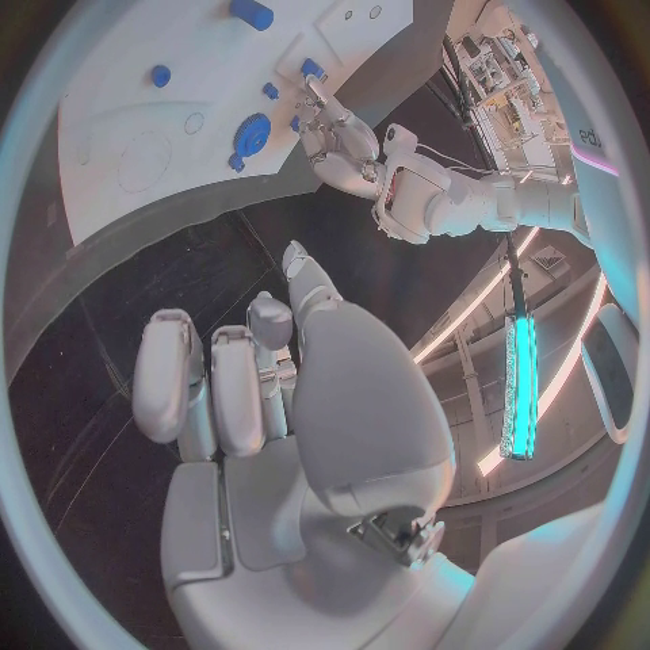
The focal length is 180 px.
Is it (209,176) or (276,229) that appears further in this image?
(276,229)

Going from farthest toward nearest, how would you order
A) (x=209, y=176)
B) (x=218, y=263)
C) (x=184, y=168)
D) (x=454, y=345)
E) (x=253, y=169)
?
(x=454, y=345) → (x=218, y=263) → (x=253, y=169) → (x=209, y=176) → (x=184, y=168)

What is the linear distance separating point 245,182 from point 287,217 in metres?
0.69

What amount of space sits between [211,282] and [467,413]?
3.24m

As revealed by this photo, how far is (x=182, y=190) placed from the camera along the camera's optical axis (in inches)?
7.82

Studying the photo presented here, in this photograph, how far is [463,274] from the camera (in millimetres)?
1100

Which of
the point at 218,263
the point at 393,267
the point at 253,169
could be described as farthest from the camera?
the point at 393,267

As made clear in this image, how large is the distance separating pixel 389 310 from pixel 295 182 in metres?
0.96

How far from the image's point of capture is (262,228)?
100.8 centimetres

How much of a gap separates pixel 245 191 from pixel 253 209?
2.220 feet

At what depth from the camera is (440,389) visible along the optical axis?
2592 mm

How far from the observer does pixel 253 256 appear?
1.03 metres

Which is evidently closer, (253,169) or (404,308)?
(253,169)

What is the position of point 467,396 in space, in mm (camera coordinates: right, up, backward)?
(2133, -814, -2022)

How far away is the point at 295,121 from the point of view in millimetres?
252

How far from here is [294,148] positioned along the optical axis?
357 millimetres

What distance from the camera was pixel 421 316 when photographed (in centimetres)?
126.1

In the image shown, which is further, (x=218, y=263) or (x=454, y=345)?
(x=454, y=345)

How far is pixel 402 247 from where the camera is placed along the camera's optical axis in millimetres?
1047

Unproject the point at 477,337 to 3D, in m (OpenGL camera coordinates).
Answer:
(2.856, -0.185, -2.552)

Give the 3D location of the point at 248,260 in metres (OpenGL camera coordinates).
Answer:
(-0.412, 0.304, -1.007)

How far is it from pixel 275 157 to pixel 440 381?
3378mm

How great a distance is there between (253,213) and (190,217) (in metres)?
0.80
